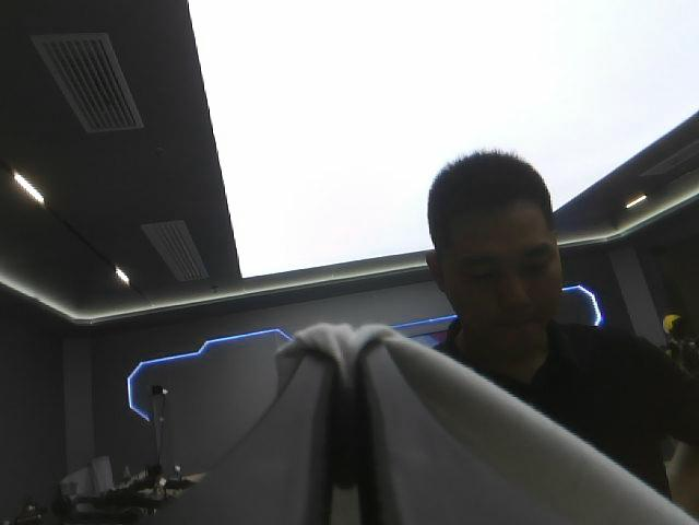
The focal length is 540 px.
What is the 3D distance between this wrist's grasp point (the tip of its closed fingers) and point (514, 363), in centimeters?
58.1

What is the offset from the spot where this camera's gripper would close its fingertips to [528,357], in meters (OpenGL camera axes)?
(0.216, -0.113, -0.527)

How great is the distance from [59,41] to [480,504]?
6.970 ft

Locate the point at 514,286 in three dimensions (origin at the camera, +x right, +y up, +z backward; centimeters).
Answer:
(19.0, -5.6, -60.5)

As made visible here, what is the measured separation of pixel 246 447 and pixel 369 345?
0.136 feet

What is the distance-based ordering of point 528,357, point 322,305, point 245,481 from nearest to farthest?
point 245,481 → point 528,357 → point 322,305

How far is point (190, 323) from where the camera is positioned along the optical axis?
596.4 centimetres

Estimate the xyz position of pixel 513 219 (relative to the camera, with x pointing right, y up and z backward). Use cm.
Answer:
(18.7, 1.8, -60.1)

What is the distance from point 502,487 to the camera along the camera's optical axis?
66 mm

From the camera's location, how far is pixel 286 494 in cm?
6.4

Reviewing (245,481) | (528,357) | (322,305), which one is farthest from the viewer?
(322,305)

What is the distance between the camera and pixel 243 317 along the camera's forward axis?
598.2cm

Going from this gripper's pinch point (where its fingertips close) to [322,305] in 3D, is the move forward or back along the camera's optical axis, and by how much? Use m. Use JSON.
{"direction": "forward", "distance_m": 5.934}

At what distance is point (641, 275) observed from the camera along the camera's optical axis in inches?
240.95

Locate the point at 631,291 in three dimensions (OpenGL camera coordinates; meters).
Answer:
(3.157, -0.616, -6.008)

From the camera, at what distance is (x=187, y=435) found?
17.406 ft

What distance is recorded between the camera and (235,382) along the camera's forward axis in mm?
5558

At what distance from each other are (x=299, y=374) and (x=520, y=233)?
543mm

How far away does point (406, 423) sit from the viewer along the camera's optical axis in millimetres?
82

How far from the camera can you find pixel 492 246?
1.984ft

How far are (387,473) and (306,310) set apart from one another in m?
6.033

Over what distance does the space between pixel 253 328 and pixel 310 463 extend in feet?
19.679

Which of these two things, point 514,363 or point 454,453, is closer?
point 454,453

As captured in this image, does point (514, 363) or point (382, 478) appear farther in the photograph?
point (514, 363)

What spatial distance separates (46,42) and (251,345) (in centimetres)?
435.0
